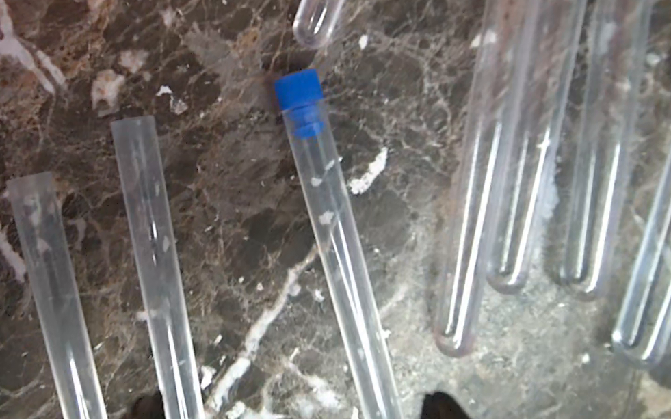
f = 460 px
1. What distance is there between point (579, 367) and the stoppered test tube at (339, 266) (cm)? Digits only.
9.1
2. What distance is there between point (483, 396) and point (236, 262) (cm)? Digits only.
10.1
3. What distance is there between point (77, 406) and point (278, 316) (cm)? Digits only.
8.4
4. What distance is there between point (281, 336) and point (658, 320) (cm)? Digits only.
13.1
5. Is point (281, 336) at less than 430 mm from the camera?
yes
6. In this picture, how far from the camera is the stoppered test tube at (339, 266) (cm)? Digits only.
17.3
